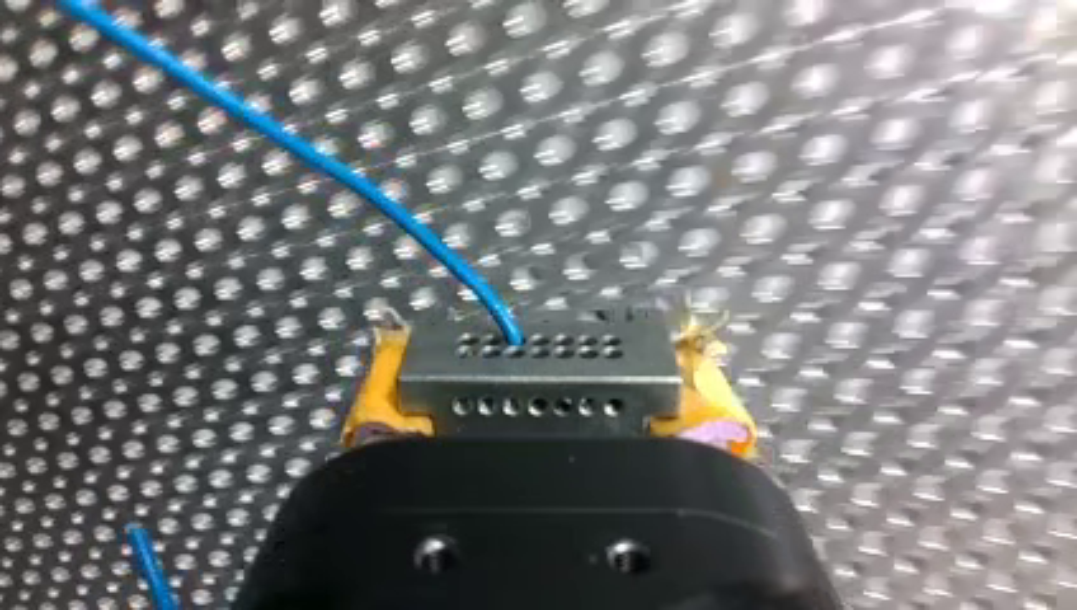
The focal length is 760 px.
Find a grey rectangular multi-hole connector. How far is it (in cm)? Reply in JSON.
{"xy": [585, 382], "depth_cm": 11.4}
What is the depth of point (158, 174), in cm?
29.2
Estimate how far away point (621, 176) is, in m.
0.247
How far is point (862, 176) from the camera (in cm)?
22.9
